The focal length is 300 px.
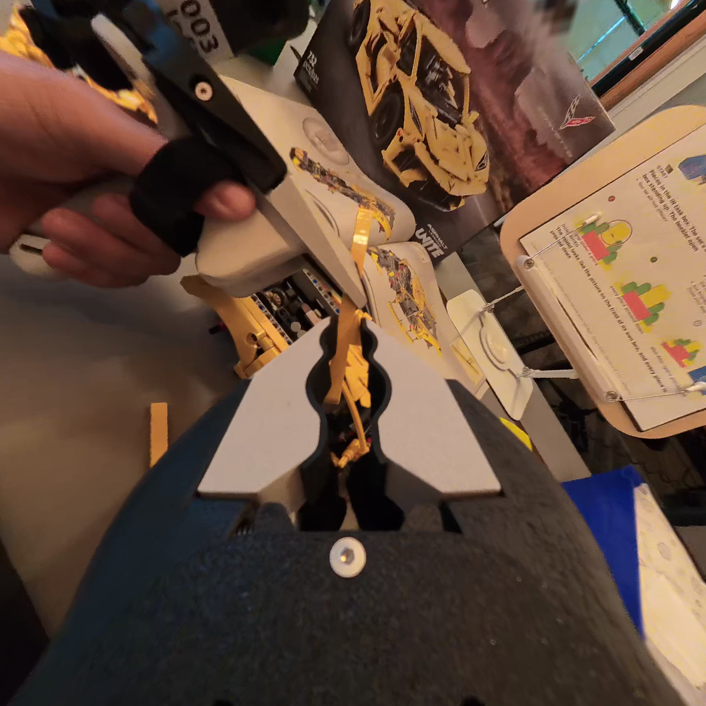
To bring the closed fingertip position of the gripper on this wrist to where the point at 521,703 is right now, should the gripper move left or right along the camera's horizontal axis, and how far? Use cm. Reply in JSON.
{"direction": "right", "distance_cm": 2.1}

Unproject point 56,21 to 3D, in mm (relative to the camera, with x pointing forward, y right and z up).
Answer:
(125, -125, 140)

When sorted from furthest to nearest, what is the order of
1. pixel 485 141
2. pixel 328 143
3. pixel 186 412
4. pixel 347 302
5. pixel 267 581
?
pixel 328 143 > pixel 485 141 > pixel 186 412 > pixel 347 302 > pixel 267 581

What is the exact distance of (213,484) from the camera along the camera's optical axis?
6.5cm

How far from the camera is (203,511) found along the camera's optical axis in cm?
6.0

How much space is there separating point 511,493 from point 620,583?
367 millimetres

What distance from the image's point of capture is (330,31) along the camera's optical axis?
1.398 feet

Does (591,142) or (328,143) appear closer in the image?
(591,142)

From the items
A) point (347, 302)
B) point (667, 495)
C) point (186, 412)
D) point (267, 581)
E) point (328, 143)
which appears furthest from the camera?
point (667, 495)

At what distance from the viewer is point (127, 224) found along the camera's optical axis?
0.129 metres

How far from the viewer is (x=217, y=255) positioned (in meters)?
0.129

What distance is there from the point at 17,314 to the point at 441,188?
1.577 feet

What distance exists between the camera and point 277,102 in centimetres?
41.9

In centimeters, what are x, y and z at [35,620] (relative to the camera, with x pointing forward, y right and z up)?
(12.4, -13.3, -11.2)

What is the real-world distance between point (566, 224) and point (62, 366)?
19.85 inches

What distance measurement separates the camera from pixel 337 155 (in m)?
0.461

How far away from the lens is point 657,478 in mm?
2923

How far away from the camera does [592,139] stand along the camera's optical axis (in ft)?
1.146

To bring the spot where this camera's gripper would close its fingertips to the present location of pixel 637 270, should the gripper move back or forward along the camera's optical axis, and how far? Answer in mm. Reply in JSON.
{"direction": "forward", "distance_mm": 200}

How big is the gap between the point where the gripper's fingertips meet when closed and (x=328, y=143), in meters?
0.435

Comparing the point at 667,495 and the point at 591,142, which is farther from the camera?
the point at 667,495

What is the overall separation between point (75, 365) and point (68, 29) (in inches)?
6.14

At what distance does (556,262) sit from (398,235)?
0.208 meters

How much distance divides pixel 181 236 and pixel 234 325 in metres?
0.078

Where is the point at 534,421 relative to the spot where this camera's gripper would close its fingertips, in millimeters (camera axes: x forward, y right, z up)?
(369, 320, -136)

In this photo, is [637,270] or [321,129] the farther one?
[321,129]

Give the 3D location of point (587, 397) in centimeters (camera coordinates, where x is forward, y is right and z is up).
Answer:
(277.2, 219.0, -41.8)
